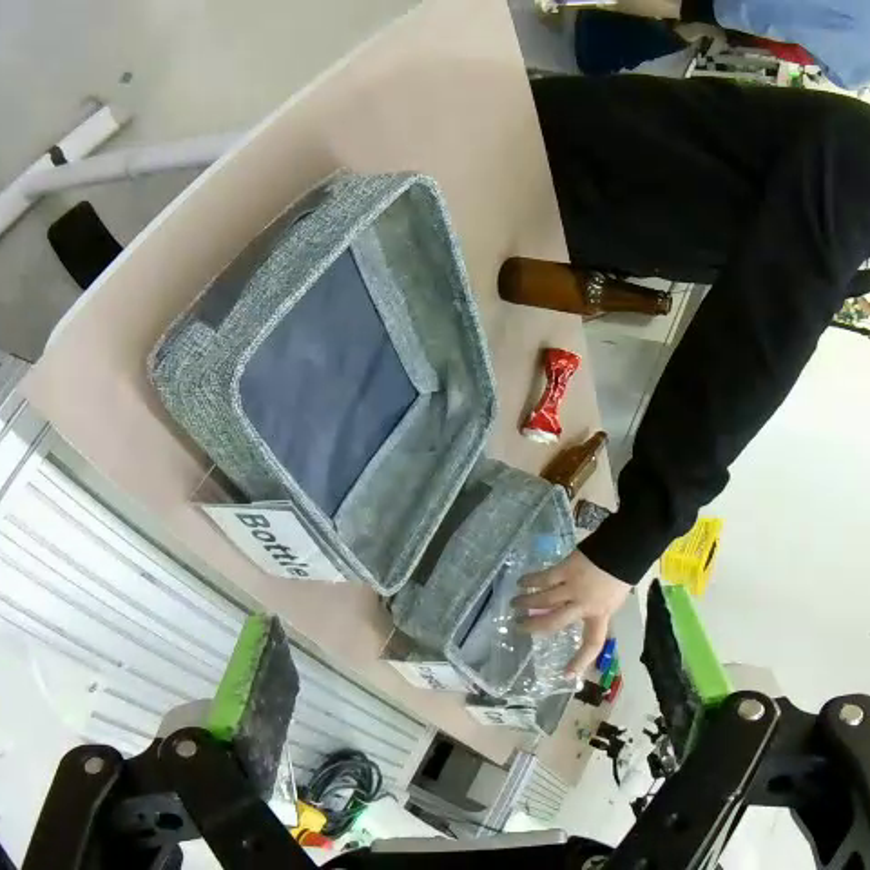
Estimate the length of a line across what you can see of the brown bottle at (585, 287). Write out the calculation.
Physical span ≈ 5.1 cm
Edge pixels: (580, 315), (589, 268)
Span in the image = √((589 - 580)² + (315 - 268)²) = 48 px
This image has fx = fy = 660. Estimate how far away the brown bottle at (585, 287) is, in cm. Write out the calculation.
Depth = focal length × physical span / span in the image = 660 × 5.1 / 48 = 70.1 cm
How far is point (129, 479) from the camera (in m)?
0.389
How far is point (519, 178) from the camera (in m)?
0.702
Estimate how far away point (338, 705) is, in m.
0.908
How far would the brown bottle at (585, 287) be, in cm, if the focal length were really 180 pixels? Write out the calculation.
Depth = focal length × physical span / span in the image = 180 × 5.1 / 48 = 19.1 cm
